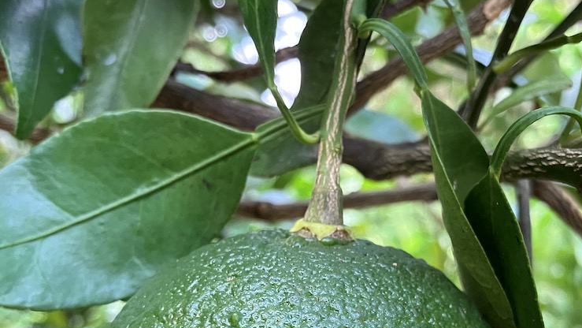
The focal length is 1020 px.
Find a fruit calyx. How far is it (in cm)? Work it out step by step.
Location: (322, 232)
Edge pixels: (291, 227), (354, 236)
Apparent span = sqrt((354 - 291)^2 + (236 - 227)^2) = 64 px
Real span: about 1.2 cm
Distance = focal length * real span / apparent span = 1020 * 1.2 / 64 = 19.1 cm
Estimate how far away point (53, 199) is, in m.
0.197
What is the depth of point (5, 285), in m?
0.188
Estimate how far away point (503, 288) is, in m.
0.182
